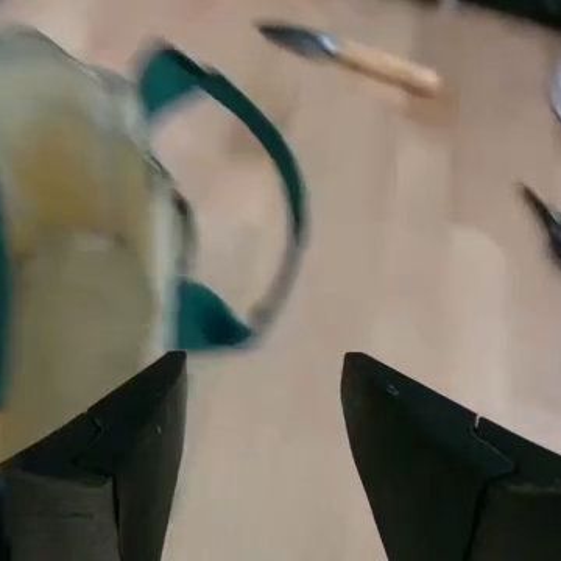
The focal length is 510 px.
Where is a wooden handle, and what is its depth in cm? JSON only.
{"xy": [365, 59], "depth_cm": 45.5}
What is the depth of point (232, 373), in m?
0.311
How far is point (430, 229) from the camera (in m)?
0.385
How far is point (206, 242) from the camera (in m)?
0.353
